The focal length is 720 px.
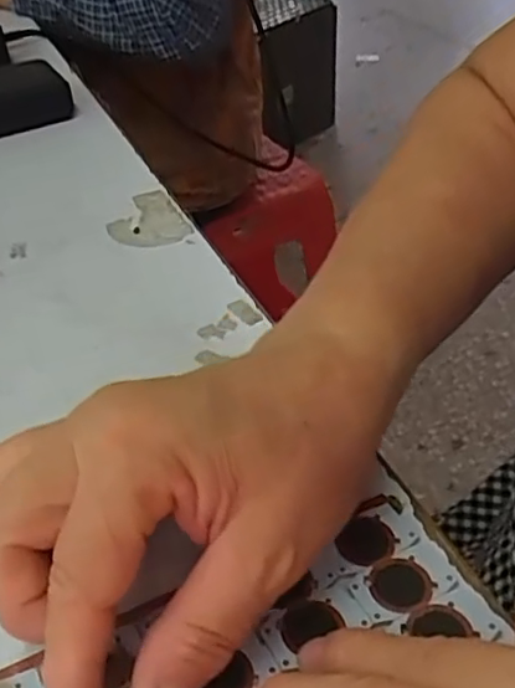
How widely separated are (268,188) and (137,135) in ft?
0.898

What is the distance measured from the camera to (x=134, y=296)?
341 millimetres

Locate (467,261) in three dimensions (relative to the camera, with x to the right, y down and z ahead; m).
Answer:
(0.076, -0.030, 0.276)

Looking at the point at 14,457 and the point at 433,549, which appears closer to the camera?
the point at 14,457

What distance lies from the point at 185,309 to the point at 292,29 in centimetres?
184.1

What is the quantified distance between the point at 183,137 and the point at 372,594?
74.2 cm

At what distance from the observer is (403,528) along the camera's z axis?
0.763ft

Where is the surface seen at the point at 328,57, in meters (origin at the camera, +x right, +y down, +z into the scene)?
(0.198, -0.821, 2.181)

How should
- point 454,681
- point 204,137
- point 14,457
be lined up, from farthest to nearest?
point 204,137, point 14,457, point 454,681

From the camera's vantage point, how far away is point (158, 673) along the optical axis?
0.579ft

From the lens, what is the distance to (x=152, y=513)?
177mm

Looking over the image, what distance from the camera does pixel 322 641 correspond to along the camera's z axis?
0.635ft

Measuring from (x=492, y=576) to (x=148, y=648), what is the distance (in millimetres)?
192

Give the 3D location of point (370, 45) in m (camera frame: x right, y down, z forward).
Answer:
(0.400, -1.071, 2.743)

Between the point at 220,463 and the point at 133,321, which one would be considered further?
the point at 133,321

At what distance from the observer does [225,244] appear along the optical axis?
3.345ft

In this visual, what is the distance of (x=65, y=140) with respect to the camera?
1.626 feet

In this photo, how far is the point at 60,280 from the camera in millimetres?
357

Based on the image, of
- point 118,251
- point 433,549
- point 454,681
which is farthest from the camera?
point 118,251

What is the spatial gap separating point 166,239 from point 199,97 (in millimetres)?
524

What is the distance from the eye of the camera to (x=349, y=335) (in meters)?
0.219

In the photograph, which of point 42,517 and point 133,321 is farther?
point 133,321

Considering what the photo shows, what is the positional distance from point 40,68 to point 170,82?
317 millimetres
